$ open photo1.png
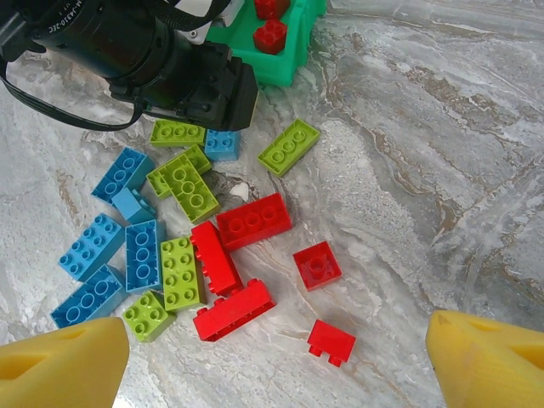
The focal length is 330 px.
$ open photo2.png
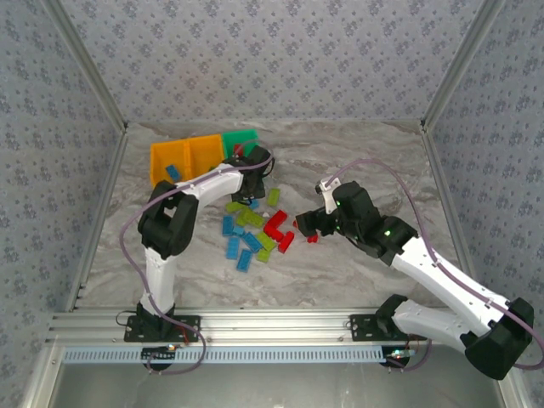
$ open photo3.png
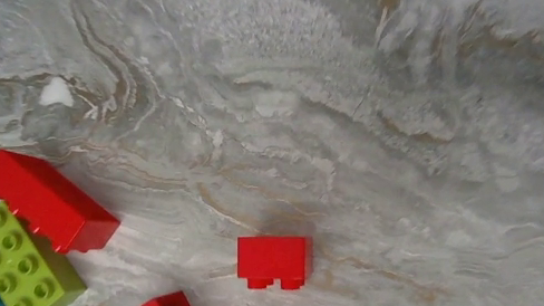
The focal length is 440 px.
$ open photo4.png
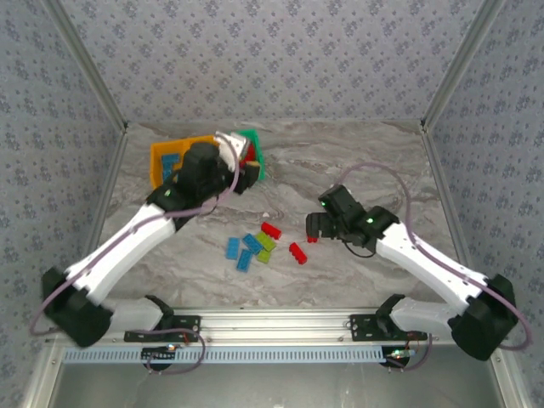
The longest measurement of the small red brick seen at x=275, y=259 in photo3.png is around 3.3 cm.
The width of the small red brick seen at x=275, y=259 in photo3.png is 2.1 cm.
